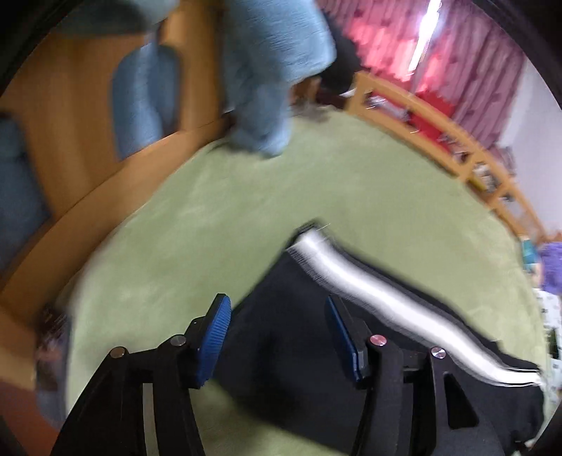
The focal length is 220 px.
| green cover position in the image | (197, 218) |
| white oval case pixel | not in this picture |
